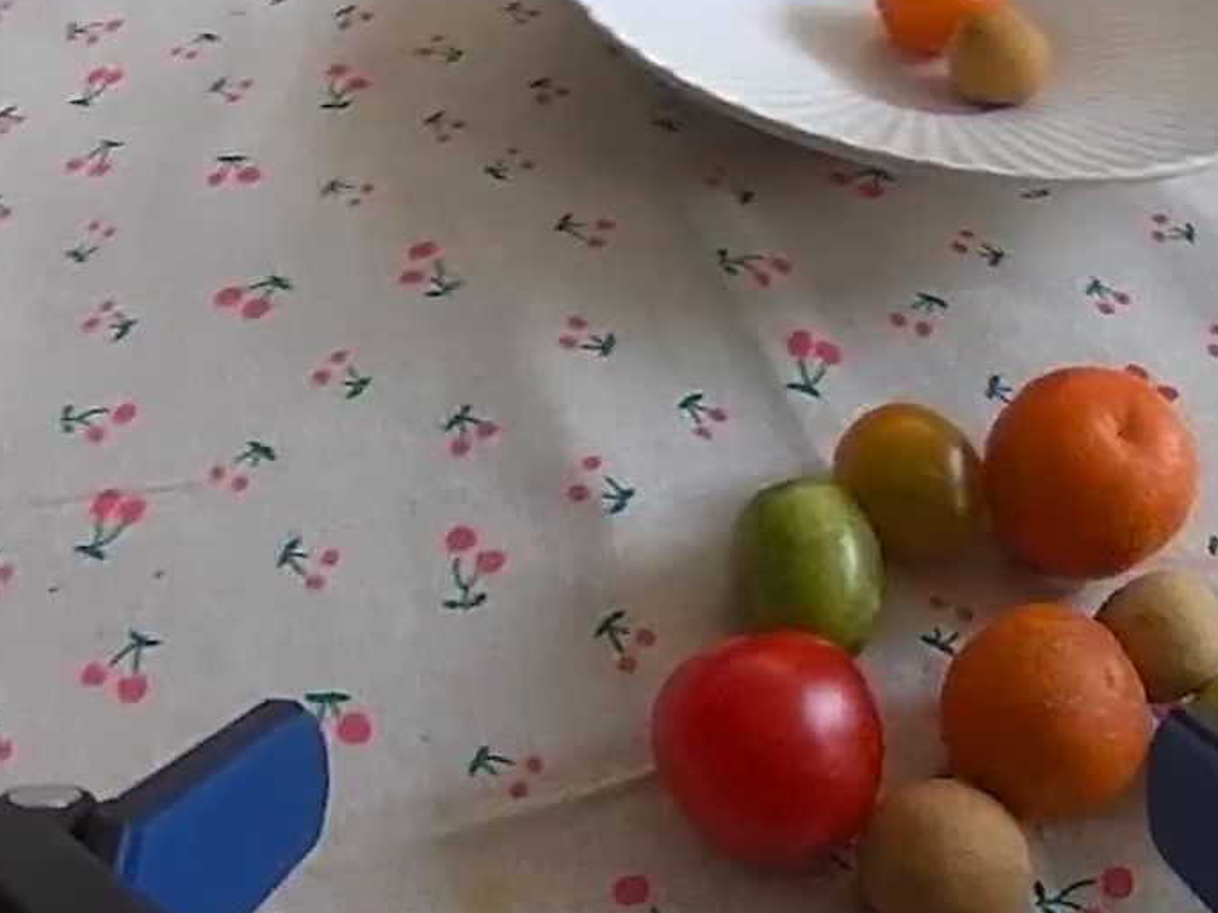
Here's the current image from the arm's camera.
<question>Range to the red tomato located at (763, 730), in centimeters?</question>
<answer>19.8</answer>
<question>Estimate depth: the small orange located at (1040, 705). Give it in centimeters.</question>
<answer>20.4</answer>
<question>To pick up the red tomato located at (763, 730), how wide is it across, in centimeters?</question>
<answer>3.5</answer>
